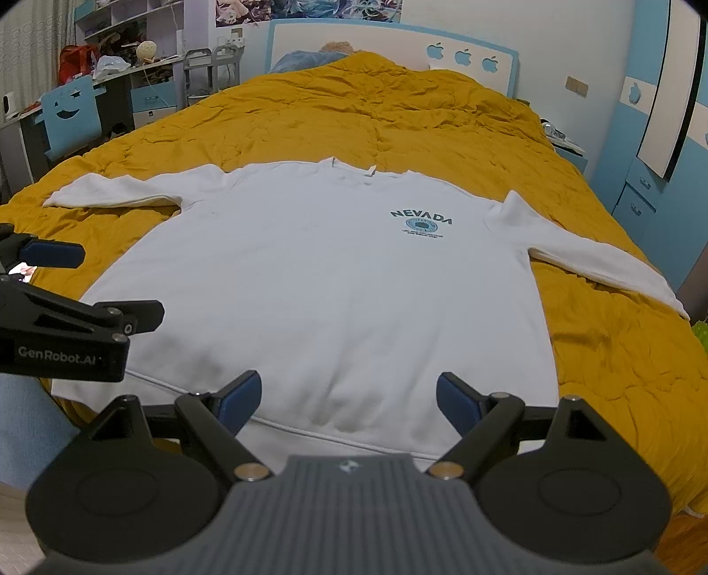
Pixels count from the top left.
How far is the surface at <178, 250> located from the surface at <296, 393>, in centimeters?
25.1 centimeters

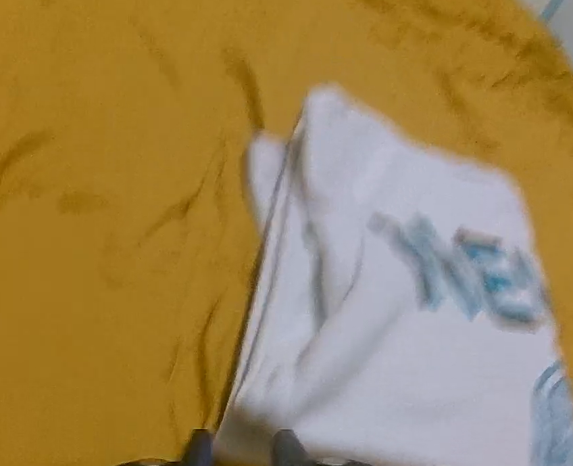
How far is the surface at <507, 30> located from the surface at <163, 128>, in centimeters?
120.5 centimeters

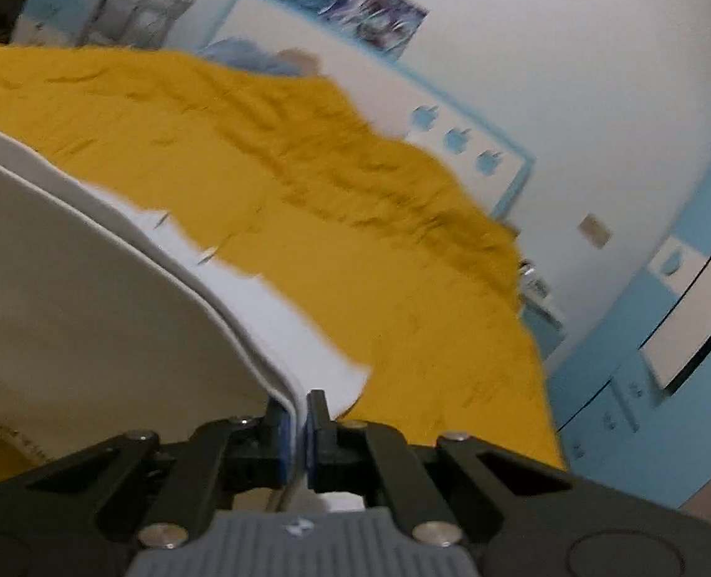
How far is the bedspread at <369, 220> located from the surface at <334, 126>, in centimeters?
57.1 centimeters

